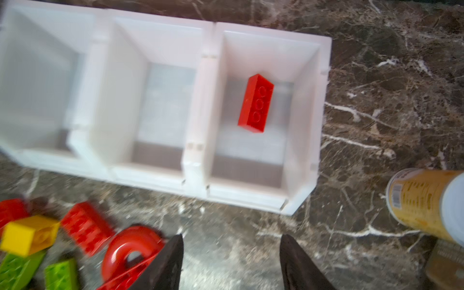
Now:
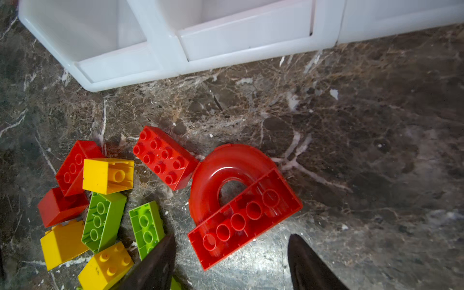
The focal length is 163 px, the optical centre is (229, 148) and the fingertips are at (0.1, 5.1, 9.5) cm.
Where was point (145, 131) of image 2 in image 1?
[75, 208]
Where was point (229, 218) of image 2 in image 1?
[126, 280]
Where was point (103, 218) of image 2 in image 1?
[18, 272]
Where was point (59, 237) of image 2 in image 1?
out of view
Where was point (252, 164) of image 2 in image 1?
[150, 244]
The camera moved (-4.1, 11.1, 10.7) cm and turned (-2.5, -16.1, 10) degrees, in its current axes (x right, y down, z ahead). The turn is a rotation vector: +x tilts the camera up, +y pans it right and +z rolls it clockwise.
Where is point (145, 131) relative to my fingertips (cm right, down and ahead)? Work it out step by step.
Same point in image 1: (75, 208)
Lens distortion: small, but non-square pixels can throw off triangulation
Depth ≈ 16.3 cm
Right of the camera = (x - centre x) × depth / focal length = (145 - 229) × 16.3 / 163 = -8.4 cm
Down from the camera = (y - centre y) × depth / focal length = (131 - 148) × 16.3 / 163 = -1.7 cm
Offset = (right, down, depth) - fingertips = (-8.4, -1.7, 16.3) - (0.1, 5.1, 9.5) = (-8.5, -6.8, 6.8) cm
If I closed now, would that point be between the fingertips? no
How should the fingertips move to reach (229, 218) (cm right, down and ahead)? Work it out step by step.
Same point in image 1: (126, 280)
Lens distortion: small, but non-square pixels can throw off triangulation
Depth ≈ 13.3 cm
Right of the camera ≈ 0.0 cm
Down from the camera ≈ 5.3 cm
Offset = (right, down, depth) - fingertips = (0.0, 5.3, 13.3) - (0.1, 5.1, 9.5) = (-0.1, 0.2, 3.8) cm
If I closed now, would that point be between the fingertips? no
